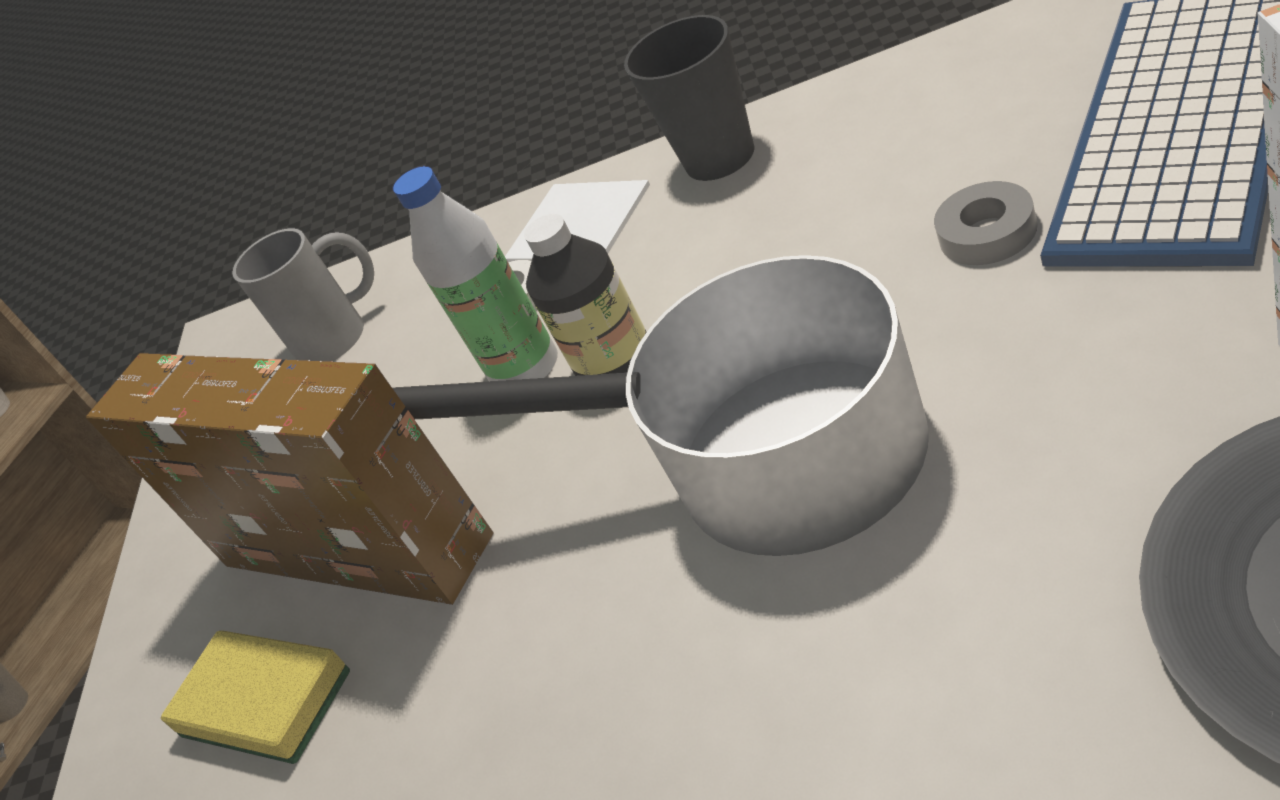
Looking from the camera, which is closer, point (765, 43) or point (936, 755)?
point (936, 755)

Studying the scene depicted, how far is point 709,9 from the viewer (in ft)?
9.022

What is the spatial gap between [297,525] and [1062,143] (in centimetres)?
61.5

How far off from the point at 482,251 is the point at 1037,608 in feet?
1.480

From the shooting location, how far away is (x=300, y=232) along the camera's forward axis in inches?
42.83

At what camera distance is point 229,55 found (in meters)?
3.623

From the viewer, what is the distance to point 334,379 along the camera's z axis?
2.582 ft

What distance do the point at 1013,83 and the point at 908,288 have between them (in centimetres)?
24.1

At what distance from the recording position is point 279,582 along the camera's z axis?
36.98 inches

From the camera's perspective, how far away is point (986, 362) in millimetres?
833

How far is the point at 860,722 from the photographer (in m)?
0.686

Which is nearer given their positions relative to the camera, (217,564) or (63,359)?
(217,564)

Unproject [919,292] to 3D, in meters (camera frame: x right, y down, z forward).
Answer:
(0.195, -0.075, 0.903)

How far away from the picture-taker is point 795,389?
87.5cm

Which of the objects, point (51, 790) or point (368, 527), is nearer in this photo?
point (368, 527)

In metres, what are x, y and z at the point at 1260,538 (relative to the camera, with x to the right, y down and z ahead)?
(0.321, 0.072, 0.670)

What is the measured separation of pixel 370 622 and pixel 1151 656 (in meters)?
0.494
